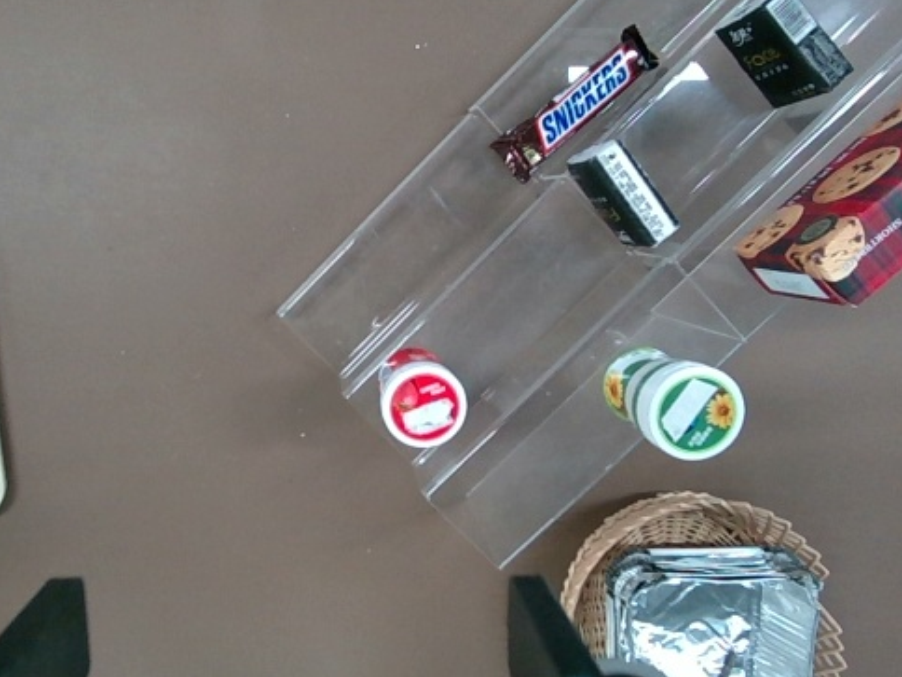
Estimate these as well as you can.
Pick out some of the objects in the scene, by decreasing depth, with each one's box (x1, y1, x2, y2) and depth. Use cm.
1. chocolate bar: [490, 26, 658, 183]; 51.0 cm
2. chocolate bar: [567, 140, 678, 246]; 43.1 cm
3. red white canister: [380, 347, 468, 449]; 43.0 cm
4. white green canister: [604, 349, 745, 461]; 39.1 cm

